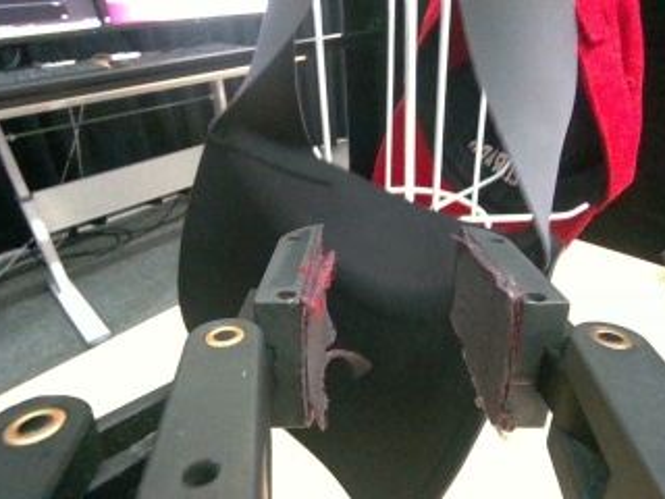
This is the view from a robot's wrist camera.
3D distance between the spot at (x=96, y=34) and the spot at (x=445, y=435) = 72.1 inches
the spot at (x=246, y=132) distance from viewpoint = 8.2 inches
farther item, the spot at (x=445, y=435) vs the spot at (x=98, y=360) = the spot at (x=98, y=360)
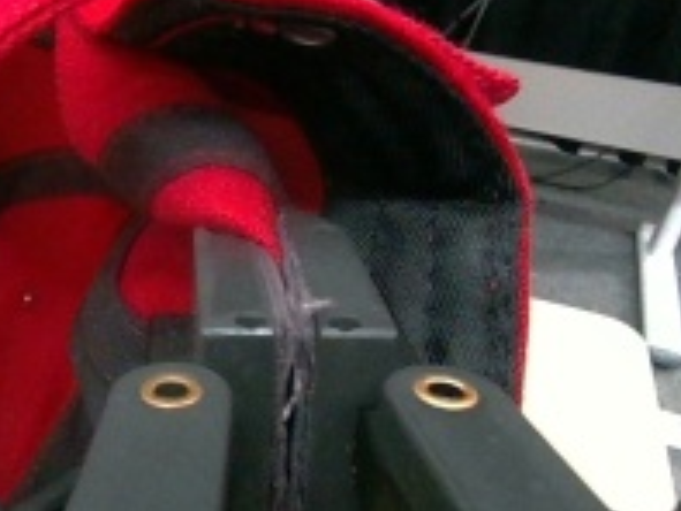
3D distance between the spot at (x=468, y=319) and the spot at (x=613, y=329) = 18.1 inches
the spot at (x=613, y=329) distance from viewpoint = 21.8 inches
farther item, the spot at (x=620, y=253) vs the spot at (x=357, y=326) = the spot at (x=620, y=253)
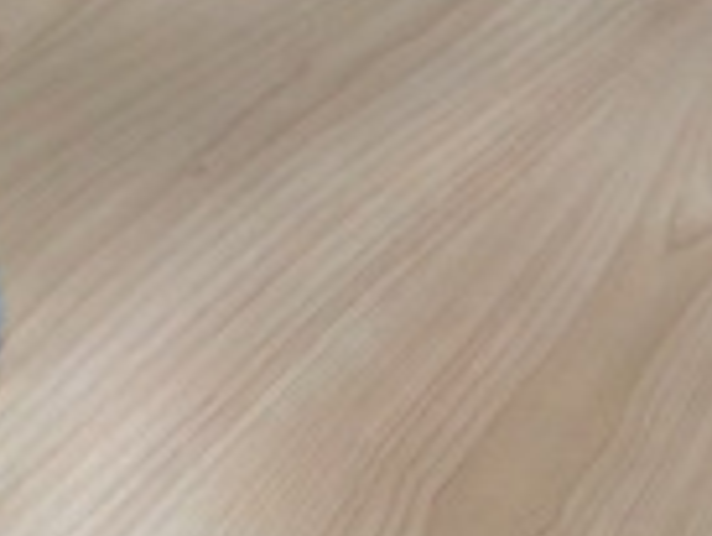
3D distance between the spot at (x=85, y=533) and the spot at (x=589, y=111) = 8.0 inches
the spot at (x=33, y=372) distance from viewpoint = 9.8 inches
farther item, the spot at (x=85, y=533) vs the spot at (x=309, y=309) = the spot at (x=309, y=309)
